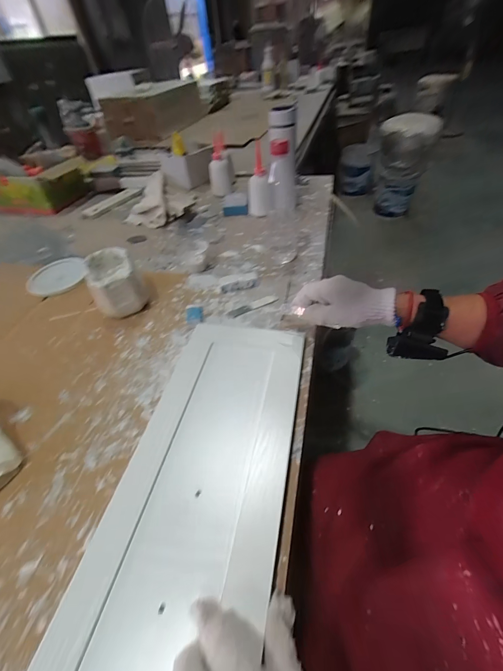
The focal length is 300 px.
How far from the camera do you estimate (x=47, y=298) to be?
0.60m

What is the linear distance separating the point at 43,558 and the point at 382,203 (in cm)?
258.1

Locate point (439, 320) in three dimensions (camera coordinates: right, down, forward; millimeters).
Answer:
(234, -19, 368)

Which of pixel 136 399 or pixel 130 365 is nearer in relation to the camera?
pixel 136 399

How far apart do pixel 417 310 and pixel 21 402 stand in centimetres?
55.4

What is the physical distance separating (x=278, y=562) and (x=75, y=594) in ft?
0.61

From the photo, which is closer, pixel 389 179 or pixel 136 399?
pixel 136 399

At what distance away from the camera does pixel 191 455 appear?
404mm

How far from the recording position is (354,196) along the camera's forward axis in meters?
2.55

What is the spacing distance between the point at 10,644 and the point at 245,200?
2.872ft

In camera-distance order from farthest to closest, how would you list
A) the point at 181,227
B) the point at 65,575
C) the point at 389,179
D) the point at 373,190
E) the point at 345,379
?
the point at 373,190, the point at 389,179, the point at 345,379, the point at 181,227, the point at 65,575

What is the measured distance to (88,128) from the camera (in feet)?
4.08

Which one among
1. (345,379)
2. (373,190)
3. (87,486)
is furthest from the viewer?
(373,190)

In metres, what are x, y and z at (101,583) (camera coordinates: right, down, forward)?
(-0.139, 0.230, 0.273)

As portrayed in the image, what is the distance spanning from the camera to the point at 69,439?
0.38 meters

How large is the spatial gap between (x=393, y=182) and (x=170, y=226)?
6.409 ft

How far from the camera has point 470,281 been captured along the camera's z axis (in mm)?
1967

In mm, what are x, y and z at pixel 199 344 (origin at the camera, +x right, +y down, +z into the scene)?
(-82, 14, 464)

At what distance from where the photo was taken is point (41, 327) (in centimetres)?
53.7

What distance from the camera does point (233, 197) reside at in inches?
32.61

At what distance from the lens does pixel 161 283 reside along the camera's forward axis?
1.961 ft

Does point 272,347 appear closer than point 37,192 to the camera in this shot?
Yes

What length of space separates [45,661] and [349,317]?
1.426 ft
